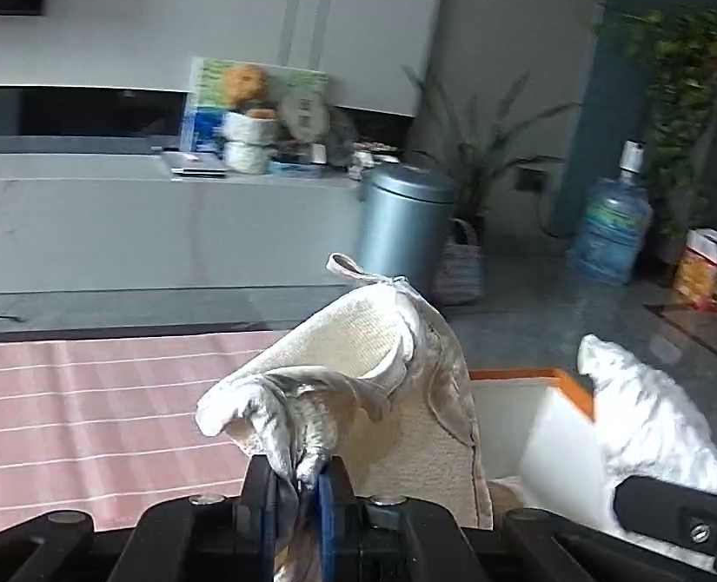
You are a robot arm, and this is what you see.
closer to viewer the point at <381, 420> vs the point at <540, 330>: the point at <381, 420>
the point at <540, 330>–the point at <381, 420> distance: 1.87 meters
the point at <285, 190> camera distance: 1.73 meters
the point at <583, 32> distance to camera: 2.29 meters
